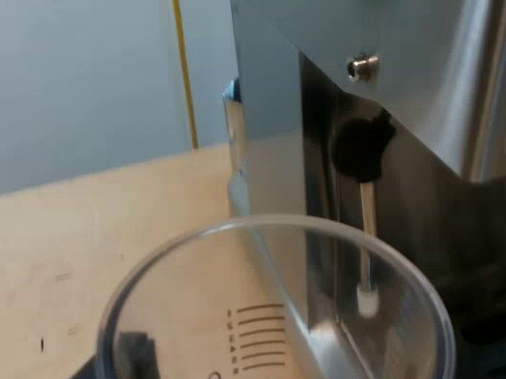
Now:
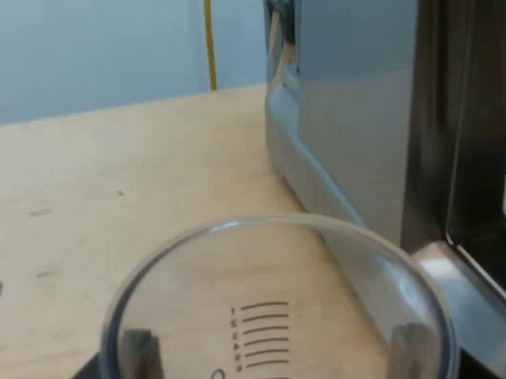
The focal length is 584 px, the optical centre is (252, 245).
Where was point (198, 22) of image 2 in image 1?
[174, 54]
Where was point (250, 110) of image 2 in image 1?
[219, 171]
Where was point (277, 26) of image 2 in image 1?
[234, 124]
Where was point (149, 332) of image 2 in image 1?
moved
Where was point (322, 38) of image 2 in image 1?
[258, 173]
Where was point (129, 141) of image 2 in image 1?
[125, 205]
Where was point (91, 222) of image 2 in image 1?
[102, 283]
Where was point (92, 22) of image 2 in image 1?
[80, 60]
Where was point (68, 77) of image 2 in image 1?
[61, 108]
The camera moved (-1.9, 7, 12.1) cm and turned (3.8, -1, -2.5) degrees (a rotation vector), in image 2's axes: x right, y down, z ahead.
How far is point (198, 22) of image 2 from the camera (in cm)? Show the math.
In image 1: (174, 54)
Lens distortion: small
Without the rotation = (174, 54) rotated by (-3.8, 1, 2.5) degrees = (193, 93)
Disparity in y = 93 - 22 = 71 px
Pixels from centre = 93 - 245 = -152 px
Depth = (focal length * move down - pixels from centre * move ahead) / disparity = (584 * 7 - (-152) * 12.1) / 71 = (4088 - (-1839.2)) / 71 = 5927.2 / 71 = 83.5 cm
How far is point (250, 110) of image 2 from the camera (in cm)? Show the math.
In image 1: (219, 171)
Lens distortion: small
Without the rotation = (219, 171) rotated by (-3.8, 1, 2.5) degrees = (232, 209)
Disparity in y = 209 - 110 = 99 px
Pixels from centre = 209 - 245 = -36 px
Depth = (focal length * move down - pixels from centre * move ahead) / disparity = (584 * 7 - (-36) * 12.1) / 99 = (4088 - (-435.6)) / 99 = 4523.6 / 99 = 45.7 cm
